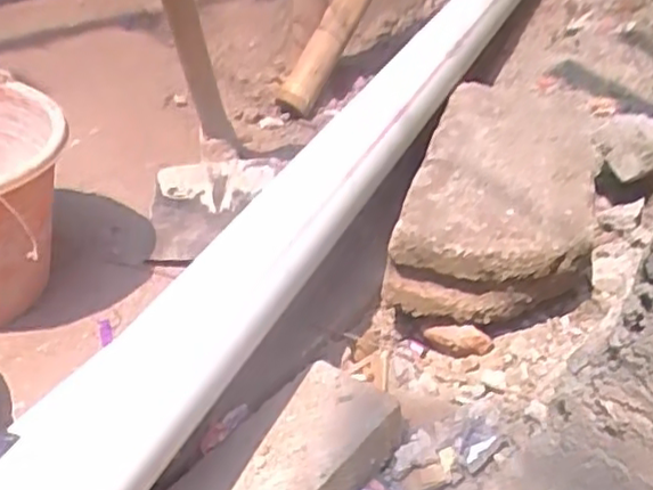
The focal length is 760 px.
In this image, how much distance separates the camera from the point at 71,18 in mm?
1414

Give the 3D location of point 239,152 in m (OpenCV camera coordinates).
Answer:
(-0.121, -0.129, 1.068)

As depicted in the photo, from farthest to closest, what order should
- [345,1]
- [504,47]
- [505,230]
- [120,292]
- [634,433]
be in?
[504,47] > [345,1] > [120,292] > [505,230] > [634,433]

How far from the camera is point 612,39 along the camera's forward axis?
1.245m

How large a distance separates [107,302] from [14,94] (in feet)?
0.773

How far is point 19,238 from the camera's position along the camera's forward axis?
2.352 feet

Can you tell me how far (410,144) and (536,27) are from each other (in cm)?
55.6

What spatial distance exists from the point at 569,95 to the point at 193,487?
0.809m

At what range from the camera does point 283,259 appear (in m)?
0.647

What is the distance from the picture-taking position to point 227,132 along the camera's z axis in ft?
3.467

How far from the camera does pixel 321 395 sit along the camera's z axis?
2.276 feet

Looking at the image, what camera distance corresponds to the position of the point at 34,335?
781 millimetres

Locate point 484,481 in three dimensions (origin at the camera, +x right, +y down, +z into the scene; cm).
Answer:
(13.6, 20.3, 65.4)

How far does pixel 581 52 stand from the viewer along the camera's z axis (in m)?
1.213

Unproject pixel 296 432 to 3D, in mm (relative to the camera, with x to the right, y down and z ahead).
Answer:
(-26, 162, 661)

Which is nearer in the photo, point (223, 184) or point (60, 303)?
point (60, 303)

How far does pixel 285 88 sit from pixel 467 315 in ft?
1.741

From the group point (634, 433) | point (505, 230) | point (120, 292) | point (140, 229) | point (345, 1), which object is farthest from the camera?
point (345, 1)

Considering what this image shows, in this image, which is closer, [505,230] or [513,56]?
[505,230]

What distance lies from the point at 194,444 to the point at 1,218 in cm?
26.5

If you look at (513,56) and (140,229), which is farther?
(513,56)

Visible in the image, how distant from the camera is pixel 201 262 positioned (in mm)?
640

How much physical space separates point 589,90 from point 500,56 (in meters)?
0.184
